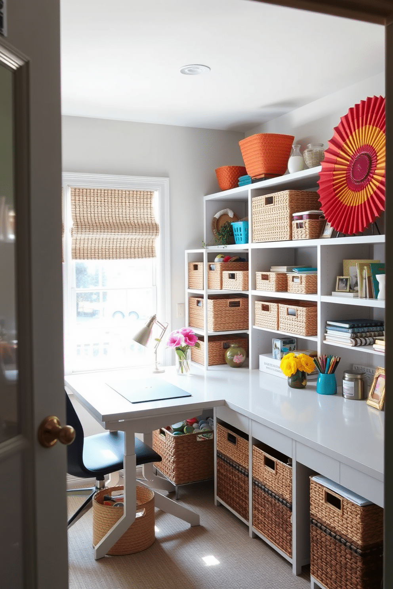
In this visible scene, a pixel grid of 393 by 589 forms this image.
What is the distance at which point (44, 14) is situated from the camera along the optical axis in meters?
1.10

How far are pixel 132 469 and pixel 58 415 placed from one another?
1.70 meters

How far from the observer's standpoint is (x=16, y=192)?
1060 millimetres

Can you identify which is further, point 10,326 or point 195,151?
point 195,151

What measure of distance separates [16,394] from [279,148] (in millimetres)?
2750

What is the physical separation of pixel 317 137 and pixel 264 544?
2415 mm

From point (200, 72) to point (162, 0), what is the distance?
2.65ft

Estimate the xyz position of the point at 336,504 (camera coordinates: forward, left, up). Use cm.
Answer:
(226, -59, -88)

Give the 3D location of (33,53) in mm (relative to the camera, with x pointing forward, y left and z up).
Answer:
(1080, 328, 483)

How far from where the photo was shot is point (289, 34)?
2412 mm

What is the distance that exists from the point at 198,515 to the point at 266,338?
123 centimetres

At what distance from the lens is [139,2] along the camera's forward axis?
2.12 m

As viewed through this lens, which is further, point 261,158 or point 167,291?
point 167,291

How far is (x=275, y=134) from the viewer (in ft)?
11.1

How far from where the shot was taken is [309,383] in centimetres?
318

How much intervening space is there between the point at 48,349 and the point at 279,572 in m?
2.00

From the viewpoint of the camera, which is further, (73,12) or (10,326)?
(73,12)

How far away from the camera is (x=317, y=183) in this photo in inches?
124

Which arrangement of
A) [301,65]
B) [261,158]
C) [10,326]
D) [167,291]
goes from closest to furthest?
[10,326]
[301,65]
[261,158]
[167,291]

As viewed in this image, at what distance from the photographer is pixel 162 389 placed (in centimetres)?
315

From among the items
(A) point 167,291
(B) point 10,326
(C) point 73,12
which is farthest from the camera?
(A) point 167,291

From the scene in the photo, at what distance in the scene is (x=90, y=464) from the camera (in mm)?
2768

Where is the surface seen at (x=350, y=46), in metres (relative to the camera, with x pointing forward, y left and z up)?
(2.54, -0.72, 1.17)
